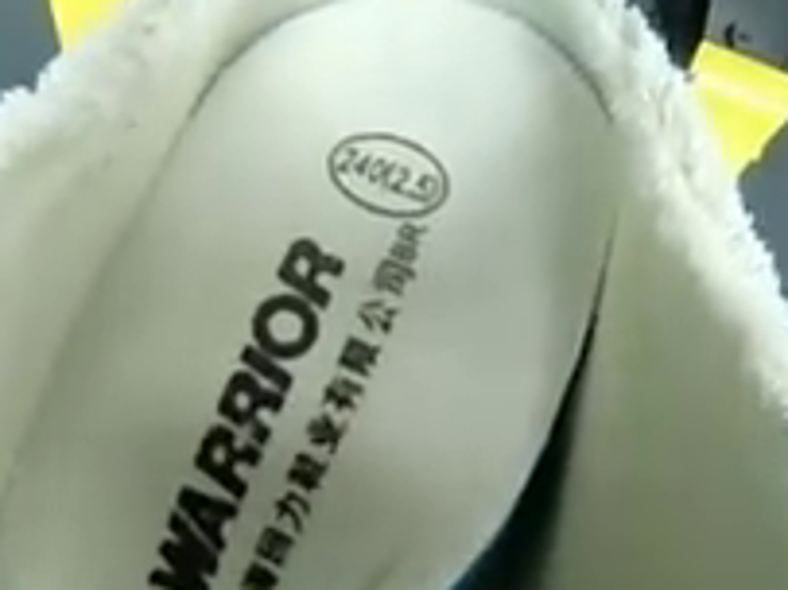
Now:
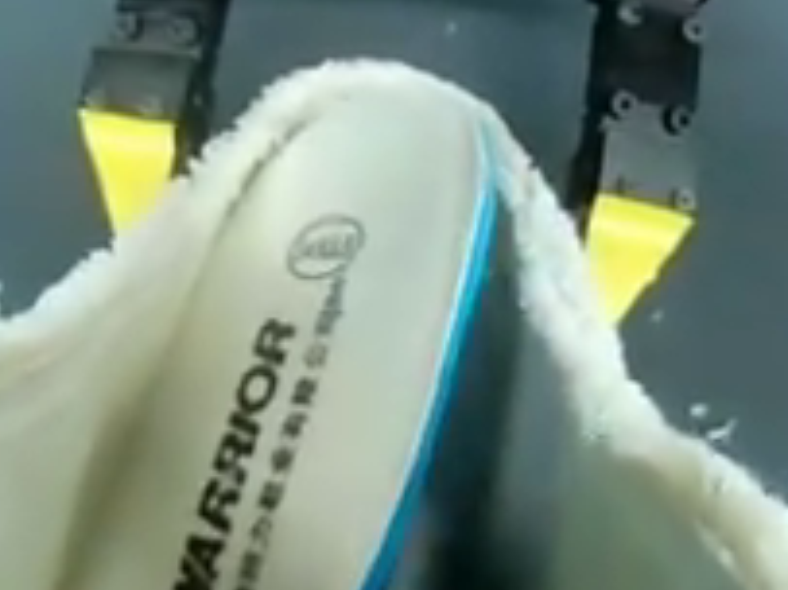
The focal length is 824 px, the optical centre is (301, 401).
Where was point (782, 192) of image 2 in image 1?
out of view
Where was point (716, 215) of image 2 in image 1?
out of view
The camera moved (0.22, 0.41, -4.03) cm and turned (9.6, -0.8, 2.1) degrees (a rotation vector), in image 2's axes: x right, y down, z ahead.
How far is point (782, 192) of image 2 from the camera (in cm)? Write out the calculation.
Match in image 1: out of view, so can't triangulate
Depth: about 19.6 cm
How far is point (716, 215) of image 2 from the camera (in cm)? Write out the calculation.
Match in image 1: out of view, so can't triangulate
Depth: about 19.4 cm
